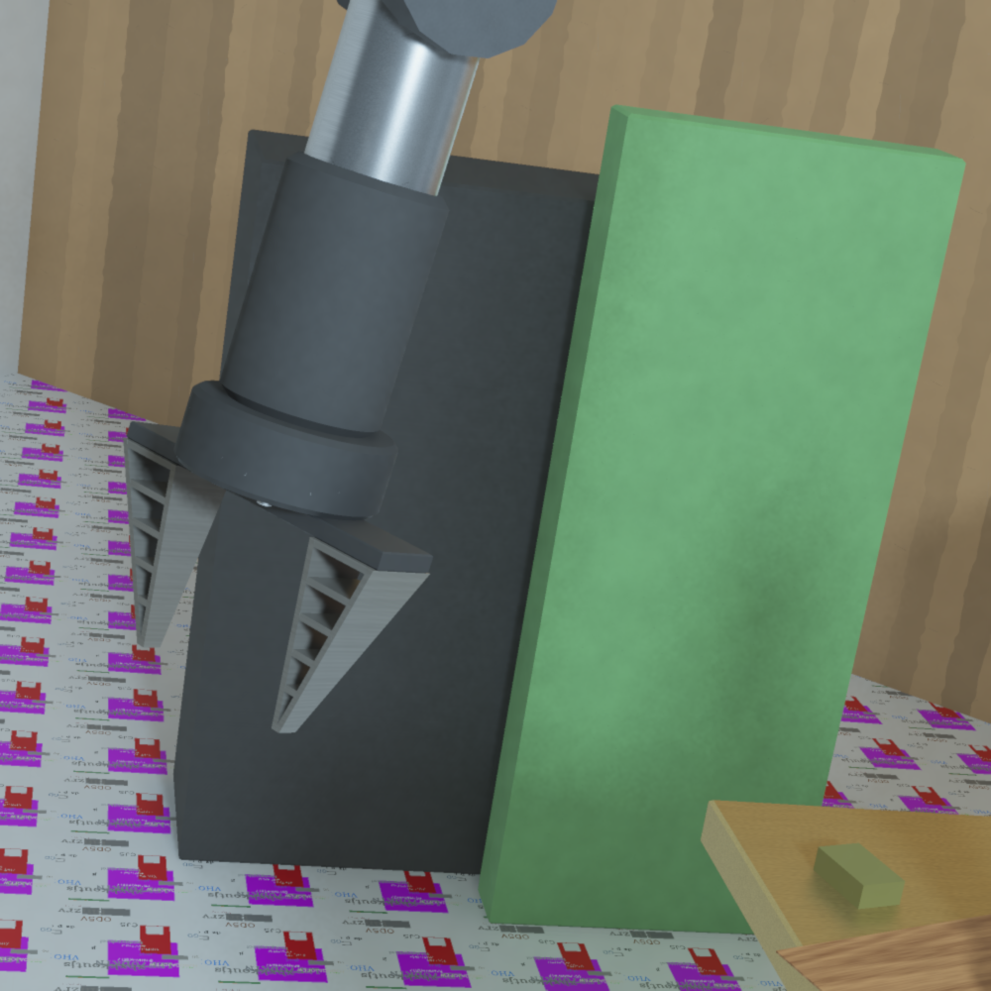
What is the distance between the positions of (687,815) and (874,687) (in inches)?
43.77

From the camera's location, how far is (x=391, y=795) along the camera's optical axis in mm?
2614

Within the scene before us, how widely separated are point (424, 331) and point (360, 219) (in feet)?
6.022

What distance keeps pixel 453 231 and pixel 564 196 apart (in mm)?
142

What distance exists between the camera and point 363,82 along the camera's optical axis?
58.8 centimetres

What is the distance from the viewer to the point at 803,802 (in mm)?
2583

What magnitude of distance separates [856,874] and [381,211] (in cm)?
57.7

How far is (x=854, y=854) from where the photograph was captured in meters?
1.062

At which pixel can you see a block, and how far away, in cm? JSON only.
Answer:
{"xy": [858, 875], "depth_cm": 103.9}

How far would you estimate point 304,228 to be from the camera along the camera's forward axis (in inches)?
23.31

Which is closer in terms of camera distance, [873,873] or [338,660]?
[338,660]

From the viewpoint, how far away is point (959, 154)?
3.352 meters

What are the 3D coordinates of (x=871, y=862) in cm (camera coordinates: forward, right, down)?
(105.6, 20.0, 19.5)

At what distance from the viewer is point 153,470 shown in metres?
0.663

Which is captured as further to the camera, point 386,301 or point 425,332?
point 425,332

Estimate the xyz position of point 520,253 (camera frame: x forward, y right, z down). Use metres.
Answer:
(2.410, 0.031, -0.294)

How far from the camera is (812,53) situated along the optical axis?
3.464 m

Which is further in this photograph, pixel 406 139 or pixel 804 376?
pixel 804 376
